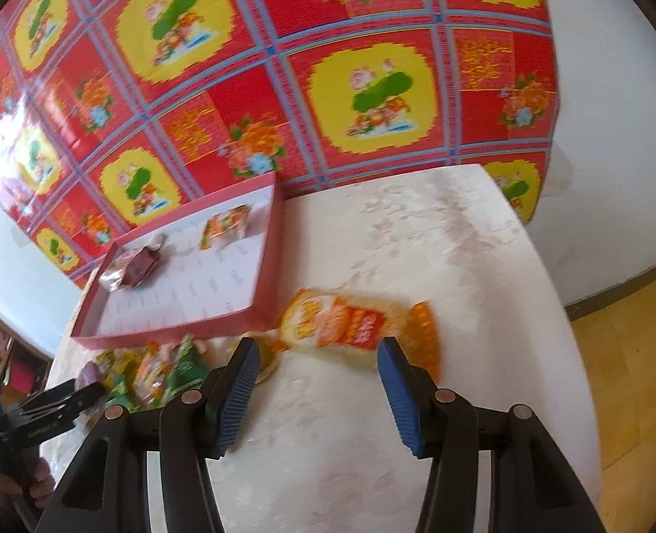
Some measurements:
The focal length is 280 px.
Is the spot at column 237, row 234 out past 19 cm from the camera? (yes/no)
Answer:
Yes
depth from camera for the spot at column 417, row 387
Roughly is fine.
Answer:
Approx. 8 cm
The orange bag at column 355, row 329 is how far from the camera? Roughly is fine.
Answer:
Approx. 15 cm
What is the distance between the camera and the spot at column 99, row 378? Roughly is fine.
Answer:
Approx. 19 cm
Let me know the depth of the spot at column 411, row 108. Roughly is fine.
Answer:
Approx. 22 cm
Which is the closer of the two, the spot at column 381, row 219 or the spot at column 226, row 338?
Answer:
The spot at column 226, row 338
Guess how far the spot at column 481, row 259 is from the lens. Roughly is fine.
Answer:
Approx. 17 cm
